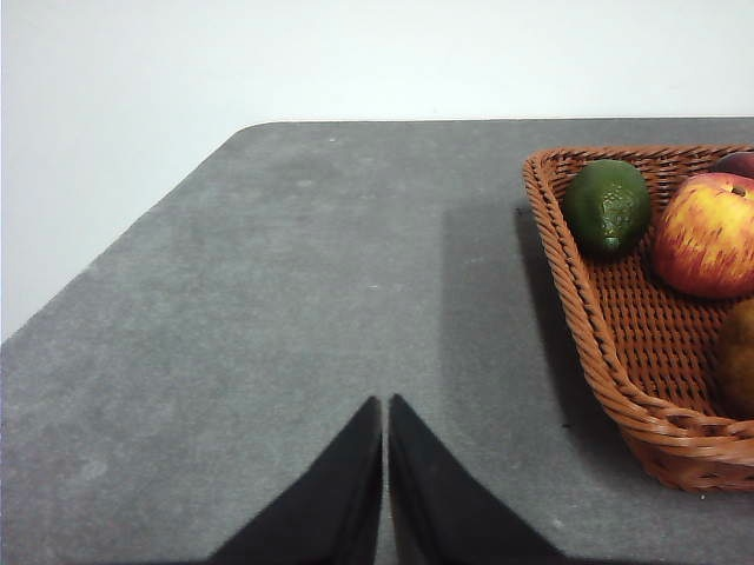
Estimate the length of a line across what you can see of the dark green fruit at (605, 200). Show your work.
Real size ≈ 7.0 cm
Edge pixels: (587, 163), (630, 250)
Apparent size = √((630 − 587)² + (250 − 163)²) = 97 px
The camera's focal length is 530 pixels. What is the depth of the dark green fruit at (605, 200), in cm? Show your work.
Distance from the camera = focal length × real size ÷ apparent size = 530 × 7.0 ÷ 97 = 38.2 cm
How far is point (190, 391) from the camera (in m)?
0.295
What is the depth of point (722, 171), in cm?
35.3
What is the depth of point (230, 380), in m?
0.300
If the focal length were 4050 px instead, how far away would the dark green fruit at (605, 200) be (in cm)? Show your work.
Distance from the camera = focal length × real size ÷ apparent size = 4050 × 7.0 ÷ 97 = 292.3 cm
